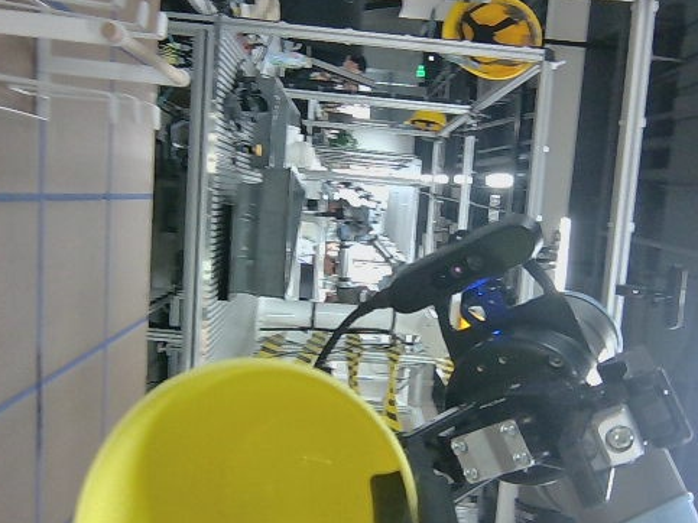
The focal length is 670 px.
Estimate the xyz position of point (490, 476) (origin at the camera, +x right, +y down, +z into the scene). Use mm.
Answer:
(54, 82, 253)

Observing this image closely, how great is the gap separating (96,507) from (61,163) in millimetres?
811

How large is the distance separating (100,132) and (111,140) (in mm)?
50

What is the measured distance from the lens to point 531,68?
75.51 inches

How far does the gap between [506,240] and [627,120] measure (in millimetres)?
1035

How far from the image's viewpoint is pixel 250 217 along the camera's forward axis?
2.118 metres

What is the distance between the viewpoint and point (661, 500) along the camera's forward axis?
14.21 inches

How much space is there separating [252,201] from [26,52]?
1338 millimetres

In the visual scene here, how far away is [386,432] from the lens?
180 mm

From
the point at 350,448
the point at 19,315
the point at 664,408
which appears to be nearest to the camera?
the point at 350,448

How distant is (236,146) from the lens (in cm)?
211.7

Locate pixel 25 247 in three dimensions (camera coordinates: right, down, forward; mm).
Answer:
(-388, -16, 807)

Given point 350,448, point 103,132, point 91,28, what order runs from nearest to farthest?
point 350,448 → point 91,28 → point 103,132

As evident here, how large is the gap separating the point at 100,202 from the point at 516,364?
0.858 metres

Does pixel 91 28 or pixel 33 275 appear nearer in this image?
pixel 91 28

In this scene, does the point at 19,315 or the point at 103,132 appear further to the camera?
the point at 103,132

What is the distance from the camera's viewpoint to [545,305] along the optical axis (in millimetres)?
389

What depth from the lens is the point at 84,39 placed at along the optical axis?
57.7 centimetres

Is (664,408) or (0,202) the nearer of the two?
(664,408)

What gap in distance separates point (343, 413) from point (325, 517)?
4.1 centimetres

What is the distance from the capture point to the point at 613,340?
1.410 feet

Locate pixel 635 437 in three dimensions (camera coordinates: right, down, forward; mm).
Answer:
(142, 87, 330)

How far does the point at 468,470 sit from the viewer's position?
0.253 meters
